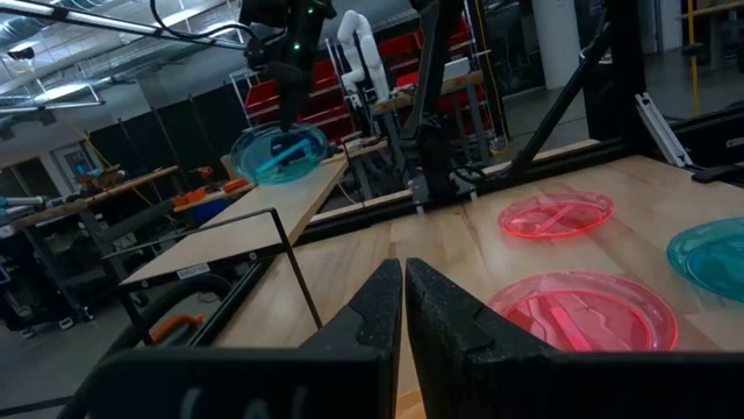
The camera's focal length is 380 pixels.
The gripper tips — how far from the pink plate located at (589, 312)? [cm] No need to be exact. It's 32 cm.
